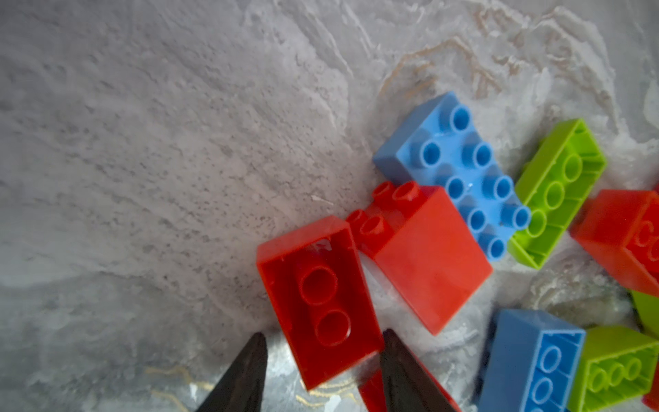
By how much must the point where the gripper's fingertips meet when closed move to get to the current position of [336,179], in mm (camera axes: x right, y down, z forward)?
(7, -64, 3)

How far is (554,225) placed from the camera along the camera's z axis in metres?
0.12

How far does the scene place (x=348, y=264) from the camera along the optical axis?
0.08 m

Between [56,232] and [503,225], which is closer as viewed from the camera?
[56,232]

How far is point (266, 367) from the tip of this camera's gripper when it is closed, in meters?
0.03

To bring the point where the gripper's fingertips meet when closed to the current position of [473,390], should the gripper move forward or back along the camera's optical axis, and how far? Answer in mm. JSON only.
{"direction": "forward", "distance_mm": 41}

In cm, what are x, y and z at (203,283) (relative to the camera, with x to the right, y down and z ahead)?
(-4.6, 2.5, 8.9)

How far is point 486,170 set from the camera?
93 mm

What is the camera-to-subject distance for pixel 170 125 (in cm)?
8.0

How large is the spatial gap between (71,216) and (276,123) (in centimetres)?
7.4

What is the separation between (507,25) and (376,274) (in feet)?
0.41

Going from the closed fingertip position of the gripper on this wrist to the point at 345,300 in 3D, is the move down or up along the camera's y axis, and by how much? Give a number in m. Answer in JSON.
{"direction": "up", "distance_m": 0.021}

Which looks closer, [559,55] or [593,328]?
[559,55]

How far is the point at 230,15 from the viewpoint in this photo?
0.262 ft

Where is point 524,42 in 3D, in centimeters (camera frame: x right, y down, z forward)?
(9.8, -7.8, 11.2)

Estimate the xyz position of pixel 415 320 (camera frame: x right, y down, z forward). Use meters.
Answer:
(0.047, 0.051, 0.117)

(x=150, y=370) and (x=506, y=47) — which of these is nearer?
(x=150, y=370)

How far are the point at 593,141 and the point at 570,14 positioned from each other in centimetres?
6.2

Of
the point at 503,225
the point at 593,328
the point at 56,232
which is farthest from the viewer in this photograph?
the point at 593,328

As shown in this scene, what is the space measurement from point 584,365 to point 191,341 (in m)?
0.20

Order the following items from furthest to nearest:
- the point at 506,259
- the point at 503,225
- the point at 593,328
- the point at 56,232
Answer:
the point at 593,328 → the point at 506,259 → the point at 503,225 → the point at 56,232

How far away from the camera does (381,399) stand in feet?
0.34

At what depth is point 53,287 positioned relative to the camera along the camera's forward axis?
7.7 cm

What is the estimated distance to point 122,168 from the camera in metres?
0.08

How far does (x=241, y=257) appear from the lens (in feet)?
0.30

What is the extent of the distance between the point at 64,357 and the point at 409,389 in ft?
0.38
